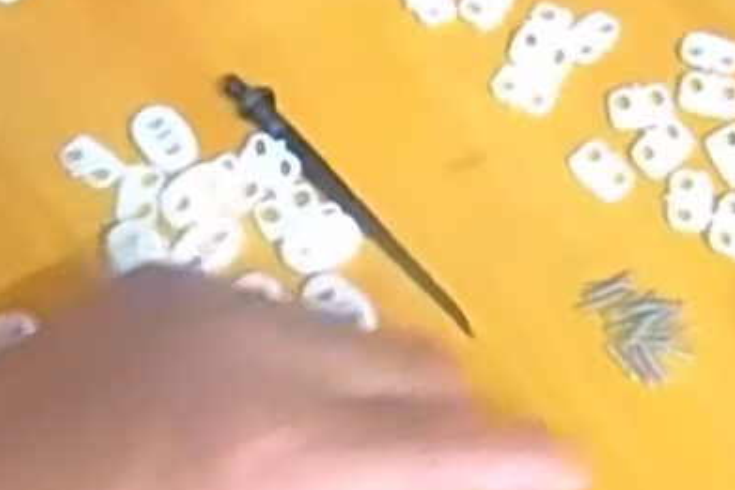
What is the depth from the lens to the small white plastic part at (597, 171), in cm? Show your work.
Edge pixels: (577, 147), (627, 194)
Physical size parallel to the image plane ≈ 2.0 cm
Size in the image = √((627 − 577)² + (194 − 147)²) = 69 px
Focal length ≈ 1430 px
Distance from the camera = focal length × physical size ÷ size in the image = 1430 × 2.0 ÷ 69 = 41.4 cm
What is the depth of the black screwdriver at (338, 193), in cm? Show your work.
Edge pixels: (223, 76), (470, 323)
Physical size parallel to the image plane ≈ 10.0 cm
Size in the image = √((470 − 223)² + (323 − 76)²) = 349 px
Distance from the camera = focal length × physical size ÷ size in the image = 1430 × 10.0 ÷ 349 = 41.0 cm
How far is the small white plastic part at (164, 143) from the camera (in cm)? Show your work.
Edge pixels: (139, 110), (189, 165)
Physical size parallel to the image plane ≈ 2.2 cm
Size in the image = √((189 − 139)² + (165 − 110)²) = 74 px
Distance from the camera = focal length × physical size ÷ size in the image = 1430 × 2.2 ÷ 74 = 42.5 cm
